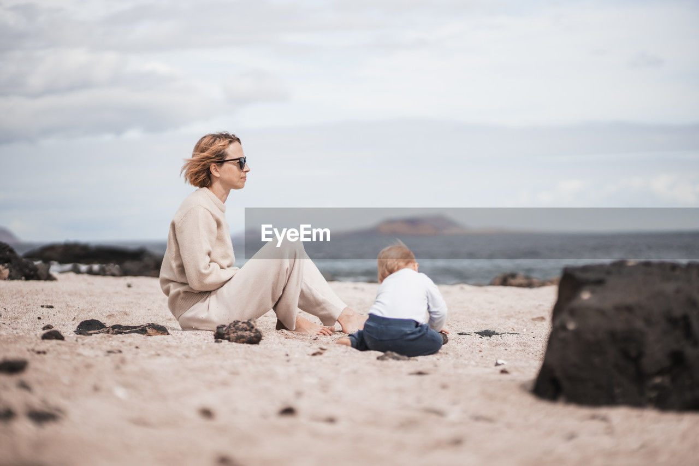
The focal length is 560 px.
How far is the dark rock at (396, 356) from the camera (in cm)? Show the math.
Endpoints: (376, 357), (410, 357)
True span: about 24.0 cm
Span in the image = 410 - 376 = 34 px
Depth = focal length * true span / span in the image = 560 * 24.0 / 34 = 395.3 cm
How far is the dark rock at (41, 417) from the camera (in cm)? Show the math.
Endpoints: (26, 412), (59, 417)
True span: about 13.3 cm
Span in the image = sqrt((59 - 26)^2 + (417 - 412)^2) = 33 px
Depth = focal length * true span / span in the image = 560 * 13.3 / 33 = 225.7 cm
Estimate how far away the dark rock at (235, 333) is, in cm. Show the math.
Endpoints: (214, 333), (262, 336)
True span: about 37.1 cm
Span in the image = sqrt((262 - 214)^2 + (336 - 333)^2) = 48 px
Depth = focal length * true span / span in the image = 560 * 37.1 / 48 = 432.8 cm
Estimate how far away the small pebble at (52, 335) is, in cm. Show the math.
Endpoints: (41, 336), (64, 337)
True span: about 16.2 cm
Span in the image = sqrt((64 - 41)^2 + (337 - 336)^2) = 23 px
Depth = focal length * true span / span in the image = 560 * 16.2 / 23 = 394.4 cm
